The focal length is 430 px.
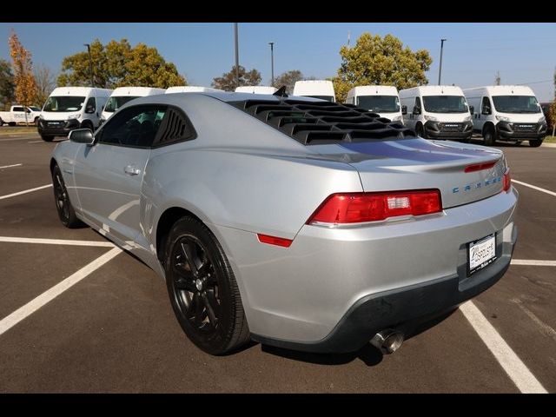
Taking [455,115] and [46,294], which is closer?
[46,294]

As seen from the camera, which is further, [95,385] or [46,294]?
[46,294]

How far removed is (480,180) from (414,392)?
1148 millimetres

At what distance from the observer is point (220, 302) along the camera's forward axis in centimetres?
227

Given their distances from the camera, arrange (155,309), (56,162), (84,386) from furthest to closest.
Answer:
(56,162) > (155,309) > (84,386)

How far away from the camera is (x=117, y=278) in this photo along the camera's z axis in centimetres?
356

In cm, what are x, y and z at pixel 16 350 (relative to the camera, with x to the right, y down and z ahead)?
(-153, 83, 250)

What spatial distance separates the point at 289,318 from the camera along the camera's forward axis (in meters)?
1.99

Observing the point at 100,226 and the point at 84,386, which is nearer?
the point at 84,386

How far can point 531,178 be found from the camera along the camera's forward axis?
885cm

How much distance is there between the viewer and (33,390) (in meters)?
2.16

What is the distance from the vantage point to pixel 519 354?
2502 millimetres

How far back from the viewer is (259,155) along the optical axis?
2.16m

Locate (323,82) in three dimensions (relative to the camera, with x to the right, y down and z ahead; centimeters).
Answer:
(181, -499, 1702)

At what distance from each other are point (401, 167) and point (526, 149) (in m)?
16.6

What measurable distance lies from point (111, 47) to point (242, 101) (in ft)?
140

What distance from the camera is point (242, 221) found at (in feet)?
6.69

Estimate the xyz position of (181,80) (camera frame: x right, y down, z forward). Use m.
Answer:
(-10.20, -13.49, 45.09)

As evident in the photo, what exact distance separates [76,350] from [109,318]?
0.40 m

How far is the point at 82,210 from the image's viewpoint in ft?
13.6

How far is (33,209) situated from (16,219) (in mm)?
512

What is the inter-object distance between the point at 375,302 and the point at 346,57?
3410 centimetres

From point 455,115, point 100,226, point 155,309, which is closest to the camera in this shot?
point 155,309
